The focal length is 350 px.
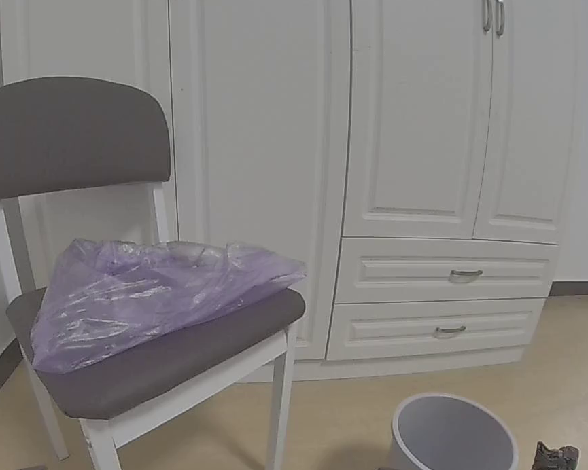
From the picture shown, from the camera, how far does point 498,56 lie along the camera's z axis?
87.3 cm

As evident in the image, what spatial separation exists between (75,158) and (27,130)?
99mm

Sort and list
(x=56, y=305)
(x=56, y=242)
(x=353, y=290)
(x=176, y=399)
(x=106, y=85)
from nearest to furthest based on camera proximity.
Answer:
(x=56, y=305) → (x=176, y=399) → (x=106, y=85) → (x=56, y=242) → (x=353, y=290)

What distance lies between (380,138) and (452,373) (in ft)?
2.575

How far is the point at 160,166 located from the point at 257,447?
2.221 ft

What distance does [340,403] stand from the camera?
0.927 meters

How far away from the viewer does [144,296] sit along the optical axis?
0.359 metres

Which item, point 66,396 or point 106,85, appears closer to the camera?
point 66,396

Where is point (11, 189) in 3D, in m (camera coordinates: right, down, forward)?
(-0.446, -0.094, 0.459)

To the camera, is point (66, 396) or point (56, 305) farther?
point (56, 305)

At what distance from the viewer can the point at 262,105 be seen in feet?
2.564

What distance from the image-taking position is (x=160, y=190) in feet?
2.399

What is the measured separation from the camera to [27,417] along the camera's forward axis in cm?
67.9

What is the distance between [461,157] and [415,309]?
1.408ft

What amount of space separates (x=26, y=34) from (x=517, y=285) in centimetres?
150.6

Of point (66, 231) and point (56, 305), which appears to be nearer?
point (56, 305)

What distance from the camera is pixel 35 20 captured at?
610 mm

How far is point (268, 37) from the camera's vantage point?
747 mm

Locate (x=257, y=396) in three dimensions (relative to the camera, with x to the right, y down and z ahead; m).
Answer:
(-0.092, 0.450, 0.922)

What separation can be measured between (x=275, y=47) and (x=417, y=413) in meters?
0.804

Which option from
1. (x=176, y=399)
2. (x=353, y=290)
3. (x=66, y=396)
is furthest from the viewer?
(x=353, y=290)

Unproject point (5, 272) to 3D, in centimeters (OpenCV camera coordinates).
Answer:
(-48.5, 4.7, 47.1)

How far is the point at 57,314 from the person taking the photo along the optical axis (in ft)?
0.961
